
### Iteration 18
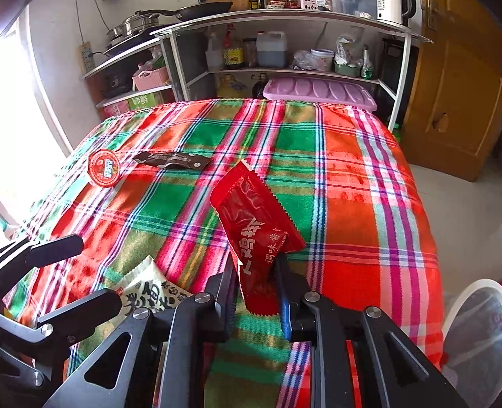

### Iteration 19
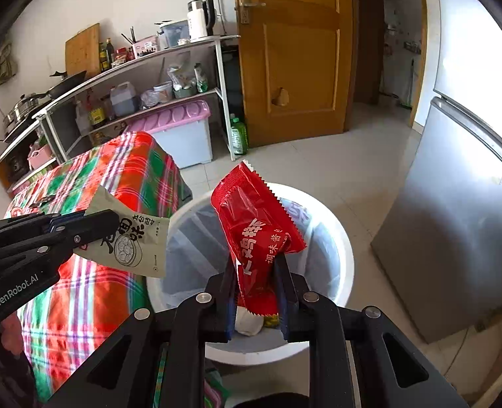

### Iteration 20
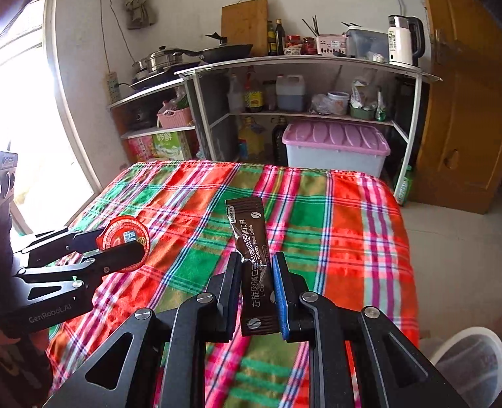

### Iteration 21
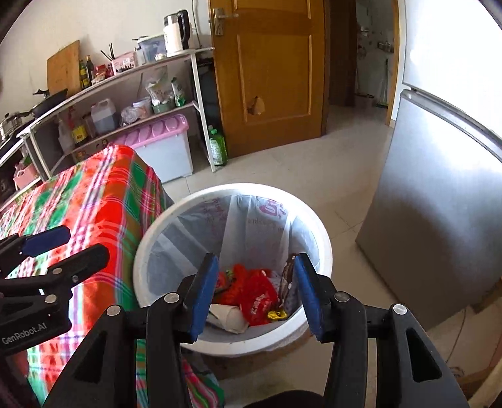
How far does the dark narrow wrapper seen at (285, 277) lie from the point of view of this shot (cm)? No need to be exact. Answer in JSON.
{"value_cm": 30}

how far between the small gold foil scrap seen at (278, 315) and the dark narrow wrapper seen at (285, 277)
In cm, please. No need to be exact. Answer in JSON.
{"value_cm": 6}

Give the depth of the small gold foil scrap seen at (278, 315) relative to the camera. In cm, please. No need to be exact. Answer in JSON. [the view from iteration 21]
{"value_cm": 28}

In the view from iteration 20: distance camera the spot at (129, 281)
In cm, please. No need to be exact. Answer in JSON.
{"value_cm": 21}

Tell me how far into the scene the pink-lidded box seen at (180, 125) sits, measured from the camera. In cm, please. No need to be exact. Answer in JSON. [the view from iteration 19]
{"value_cm": 96}

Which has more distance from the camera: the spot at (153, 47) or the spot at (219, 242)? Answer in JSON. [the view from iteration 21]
{"value": "spot at (153, 47)"}

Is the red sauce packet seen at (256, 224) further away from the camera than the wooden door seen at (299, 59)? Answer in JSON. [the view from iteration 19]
{"value": false}

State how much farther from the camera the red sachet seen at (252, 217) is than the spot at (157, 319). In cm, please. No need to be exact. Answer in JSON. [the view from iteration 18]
{"value_cm": 4}

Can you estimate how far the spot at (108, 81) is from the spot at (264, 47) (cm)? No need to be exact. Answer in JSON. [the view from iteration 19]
{"value_cm": 99}

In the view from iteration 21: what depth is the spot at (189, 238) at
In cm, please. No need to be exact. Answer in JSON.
{"value_cm": 32}

